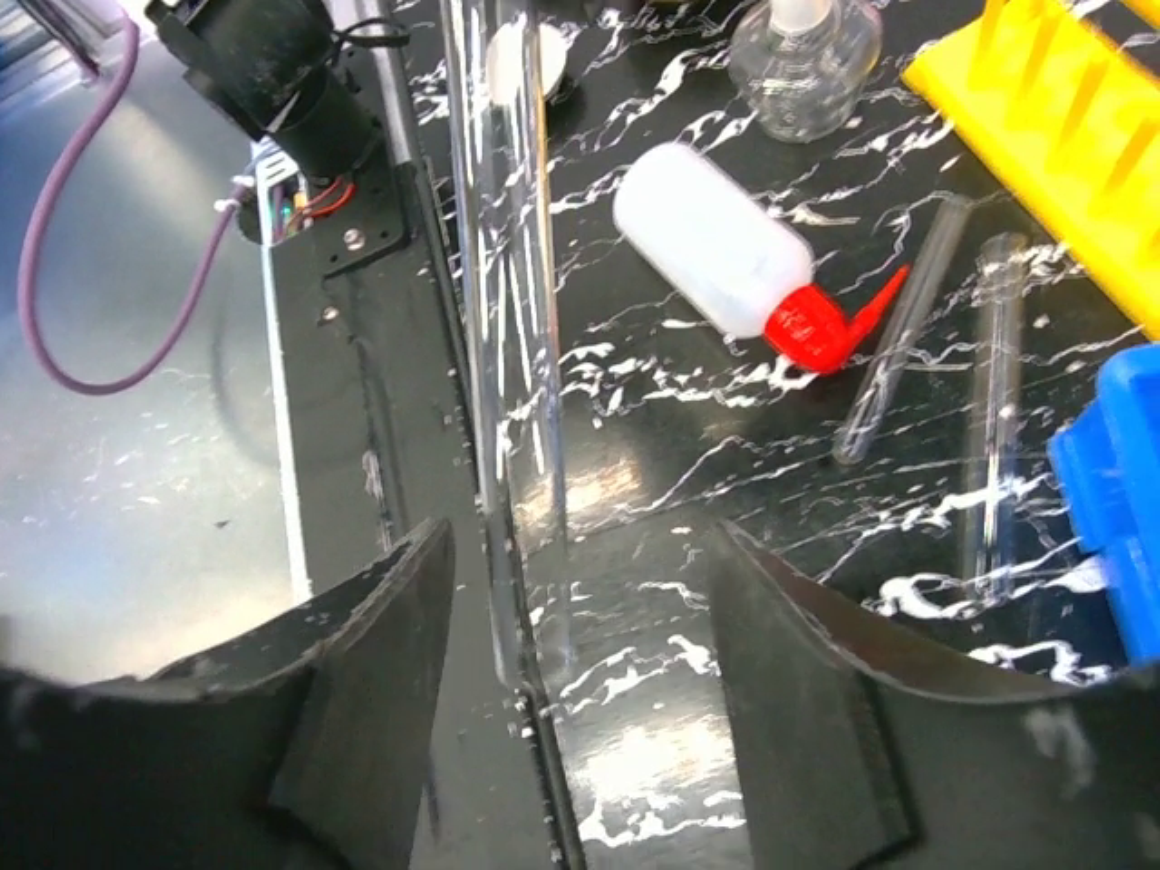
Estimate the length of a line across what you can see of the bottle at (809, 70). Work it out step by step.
Actual span: about 7.3 cm
Opposite edges: (729, 70), (870, 70)
Apparent span = 870 - 729 = 141 px
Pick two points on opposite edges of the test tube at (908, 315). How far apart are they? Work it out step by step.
Actual span: about 15.2 cm
Opposite edges: (843, 463), (962, 197)
Apparent span = sqrt((962 - 843)^2 + (463 - 197)^2) = 291 px
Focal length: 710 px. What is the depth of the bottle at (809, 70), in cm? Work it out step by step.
Distance = focal length * actual span / apparent span = 710 * 7.3 / 141 = 36.8 cm
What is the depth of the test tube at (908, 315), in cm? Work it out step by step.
Distance = focal length * actual span / apparent span = 710 * 15.2 / 291 = 37.1 cm
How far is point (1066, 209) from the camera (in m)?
0.34
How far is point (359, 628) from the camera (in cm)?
8.9
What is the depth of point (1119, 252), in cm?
32.6
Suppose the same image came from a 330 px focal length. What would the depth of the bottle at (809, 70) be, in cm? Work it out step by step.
Distance = focal length * actual span / apparent span = 330 * 7.3 / 141 = 17.1 cm
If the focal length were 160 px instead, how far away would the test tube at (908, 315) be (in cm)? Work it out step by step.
Distance = focal length * actual span / apparent span = 160 * 15.2 / 291 = 8.4 cm
